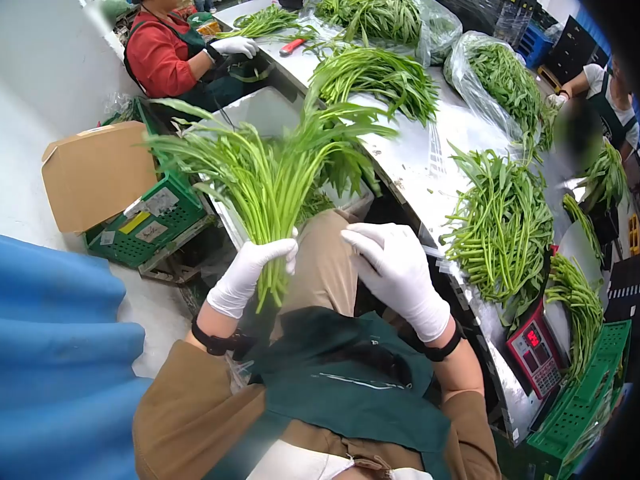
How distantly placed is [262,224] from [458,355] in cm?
35.3

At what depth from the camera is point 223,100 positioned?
0.836 metres

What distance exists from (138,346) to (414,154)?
0.871 metres

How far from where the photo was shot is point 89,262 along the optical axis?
0.466 m

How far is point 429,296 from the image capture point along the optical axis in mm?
288

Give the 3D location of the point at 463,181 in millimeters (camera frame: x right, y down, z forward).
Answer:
(369, -143, 538)

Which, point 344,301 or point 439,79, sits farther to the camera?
point 439,79

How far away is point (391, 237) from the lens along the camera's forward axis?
0.284 metres

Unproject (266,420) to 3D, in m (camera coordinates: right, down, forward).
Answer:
(-0.049, 0.192, 0.203)

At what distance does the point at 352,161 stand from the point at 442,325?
30.6 cm

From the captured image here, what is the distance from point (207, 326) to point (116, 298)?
363 millimetres

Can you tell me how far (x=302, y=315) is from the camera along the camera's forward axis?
536 millimetres

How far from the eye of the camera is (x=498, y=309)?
46.3cm

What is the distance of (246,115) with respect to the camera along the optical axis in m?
0.863

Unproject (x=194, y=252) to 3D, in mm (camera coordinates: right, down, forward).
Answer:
(-781, 81, 1394)

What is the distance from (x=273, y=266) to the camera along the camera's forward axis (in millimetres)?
335

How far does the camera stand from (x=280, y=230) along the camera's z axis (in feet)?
1.092

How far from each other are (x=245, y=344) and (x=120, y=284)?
0.435 metres

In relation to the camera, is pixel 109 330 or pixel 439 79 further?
pixel 439 79

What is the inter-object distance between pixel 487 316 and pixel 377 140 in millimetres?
502
